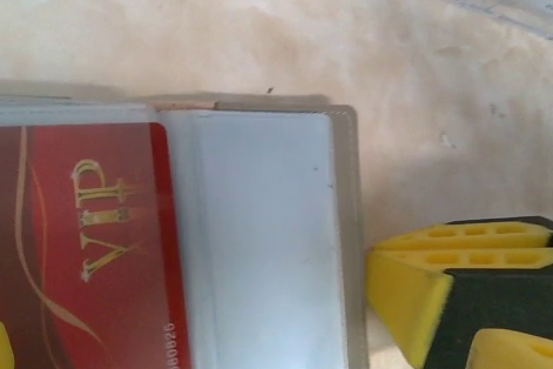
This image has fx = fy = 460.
**Question:** Is the claim 'the red VIP credit card located at 68,282 is not on the left side of the photo' correct?
**Answer:** no

**Question:** If the red VIP credit card located at 68,282 slid a bit rightward in the camera's view, would the room between it and the gripper become larger or smaller?
**Answer:** smaller

